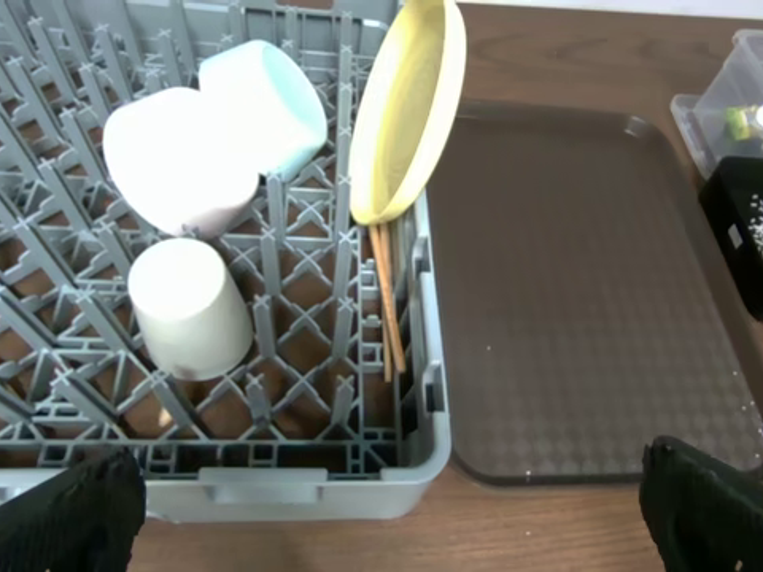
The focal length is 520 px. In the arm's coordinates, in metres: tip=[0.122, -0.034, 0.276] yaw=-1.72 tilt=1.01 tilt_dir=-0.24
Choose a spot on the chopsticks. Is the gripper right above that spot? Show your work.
Chopsticks: pixel (388, 302)
Spot straight below the gripper: (320, 561)
Error right in the image ≈ 0.040 m
Error up in the image ≈ 0.182 m
Image right, in the arm's axes = (cos(yaw), sin(yaw)) = (cos(-1.72), sin(-1.72)) = (-0.149, -0.989)
Image up, in the arm's axes = (-sin(yaw), cos(yaw)) = (0.989, -0.149)
Move = error right · image right + error up · image up = 0.040 · (-0.149, -0.989) + 0.182 · (0.989, -0.149) = (0.174, -0.067) m
New position = tip + move = (0.122, -0.034) + (0.174, -0.067) = (0.296, -0.101) m
Length of the move = √(0.174² + (-0.067)²) = 0.186 m
Lined up (within 0.02 m)? 0.186 ≥ 0.02, so no
